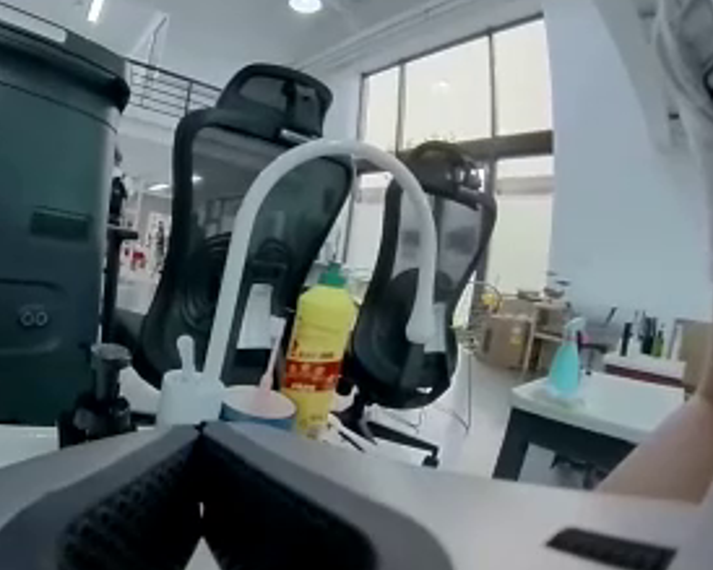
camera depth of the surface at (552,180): 179.3 inches.
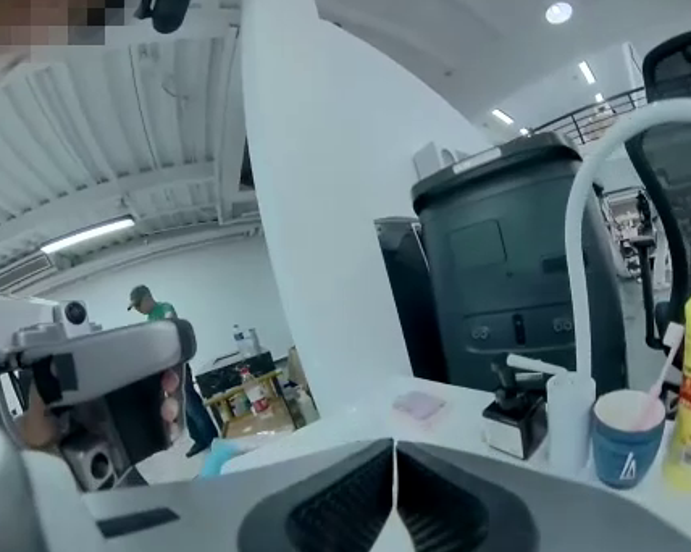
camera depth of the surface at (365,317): 23.7 inches.
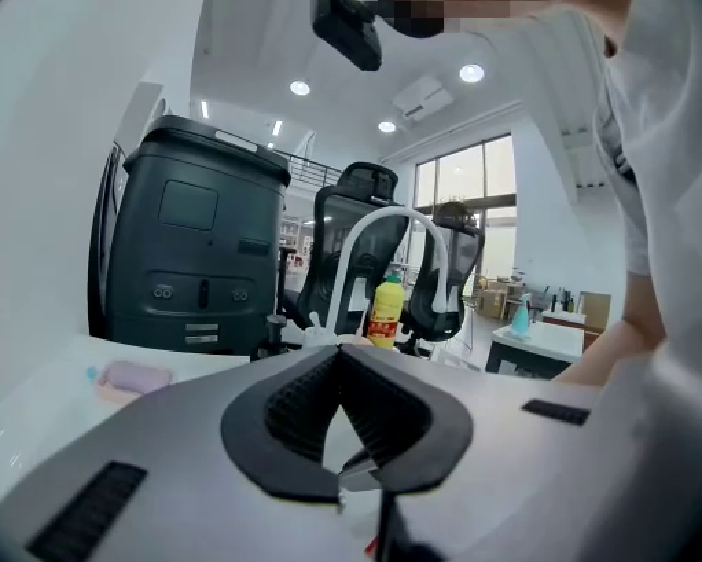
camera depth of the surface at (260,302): 26.5 inches.
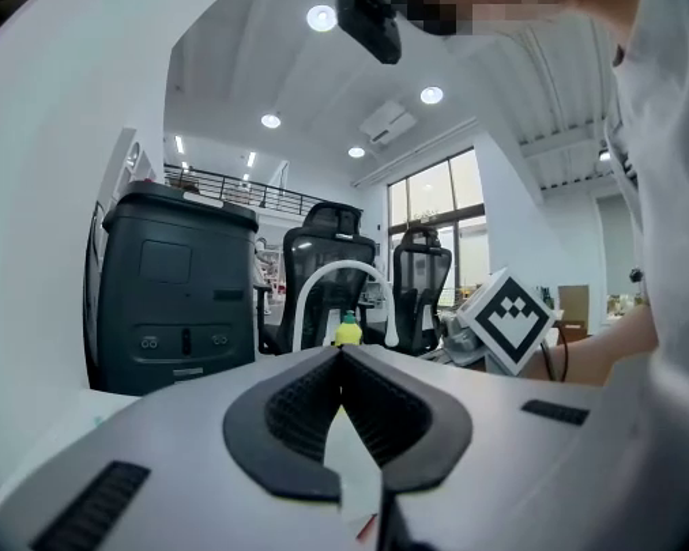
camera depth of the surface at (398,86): 130.8 inches.
